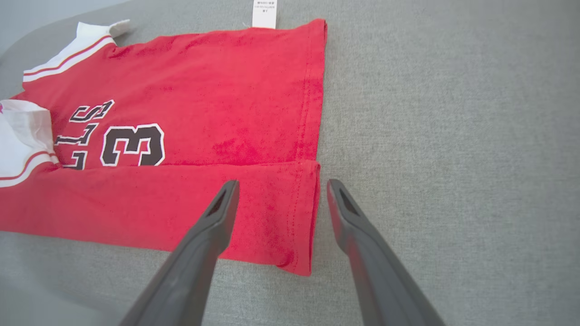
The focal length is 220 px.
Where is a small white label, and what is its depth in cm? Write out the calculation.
Pixel: (263, 11)
Edge pixels: (253, 13), (276, 14)
Size in the image = sqrt((276 - 253)^2 + (14 - 13)^2) = 23 px
Real size ≈ 2.4 cm
Distance = focal length * real size / size in the image = 220 * 2.4 / 23 = 23.0 cm
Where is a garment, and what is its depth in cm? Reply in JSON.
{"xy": [184, 112], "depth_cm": 20.9}
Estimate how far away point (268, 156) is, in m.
0.184
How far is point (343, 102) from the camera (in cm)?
19.3
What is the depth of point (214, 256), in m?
0.076
